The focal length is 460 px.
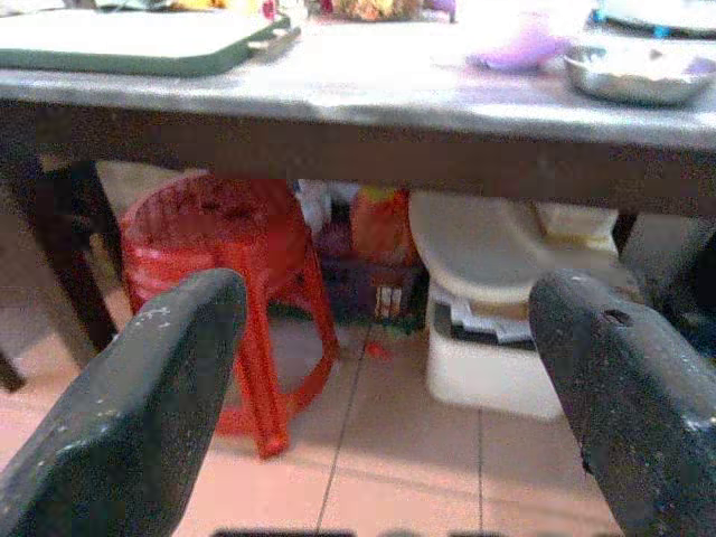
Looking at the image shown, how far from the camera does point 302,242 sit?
0.79m

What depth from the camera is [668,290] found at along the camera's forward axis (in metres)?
0.95

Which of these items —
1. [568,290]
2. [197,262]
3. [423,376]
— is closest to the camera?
[568,290]

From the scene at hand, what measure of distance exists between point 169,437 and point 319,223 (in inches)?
40.49

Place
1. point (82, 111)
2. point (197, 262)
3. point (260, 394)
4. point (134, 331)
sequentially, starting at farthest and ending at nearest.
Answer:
point (260, 394) > point (197, 262) > point (82, 111) > point (134, 331)

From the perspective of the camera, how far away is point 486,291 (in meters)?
0.85

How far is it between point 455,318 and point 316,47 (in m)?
0.52

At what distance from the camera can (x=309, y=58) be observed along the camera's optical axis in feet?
1.75

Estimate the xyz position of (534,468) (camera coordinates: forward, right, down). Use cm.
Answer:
(89.9, 34.0, 39.0)

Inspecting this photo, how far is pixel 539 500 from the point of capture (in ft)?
2.79

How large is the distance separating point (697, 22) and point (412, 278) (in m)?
0.66

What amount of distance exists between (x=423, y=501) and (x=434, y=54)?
756 millimetres

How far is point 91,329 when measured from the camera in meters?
0.76

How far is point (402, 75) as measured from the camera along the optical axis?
1.538 feet

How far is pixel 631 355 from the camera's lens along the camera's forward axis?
0.07 metres

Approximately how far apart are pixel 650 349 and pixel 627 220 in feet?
3.48

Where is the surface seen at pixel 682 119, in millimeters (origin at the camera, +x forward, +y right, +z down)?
(370, 263, -126)

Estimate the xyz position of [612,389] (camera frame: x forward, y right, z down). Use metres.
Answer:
(0.072, 0.040, 0.019)

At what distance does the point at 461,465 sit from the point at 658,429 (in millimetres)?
928

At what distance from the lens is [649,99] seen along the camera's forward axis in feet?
1.28

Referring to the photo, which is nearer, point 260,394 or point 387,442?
point 260,394

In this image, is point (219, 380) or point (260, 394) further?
point (260, 394)

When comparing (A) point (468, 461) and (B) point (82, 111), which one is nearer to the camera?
(B) point (82, 111)
